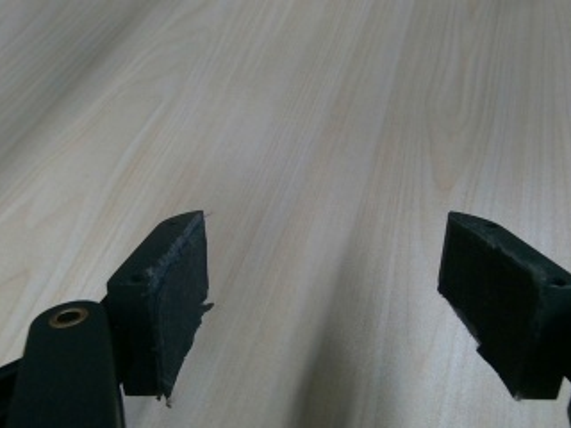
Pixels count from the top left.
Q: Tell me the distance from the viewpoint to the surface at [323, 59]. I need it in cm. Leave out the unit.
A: 23.8
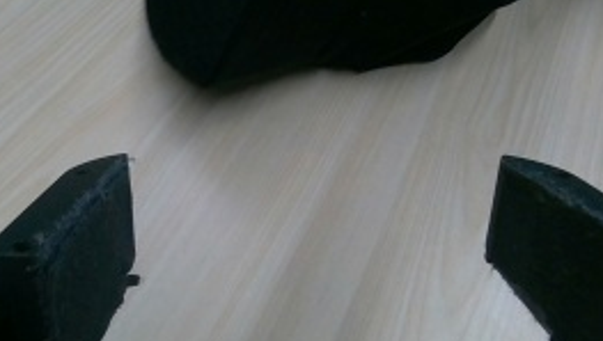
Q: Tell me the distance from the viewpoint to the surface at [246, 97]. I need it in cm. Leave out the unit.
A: 26.7
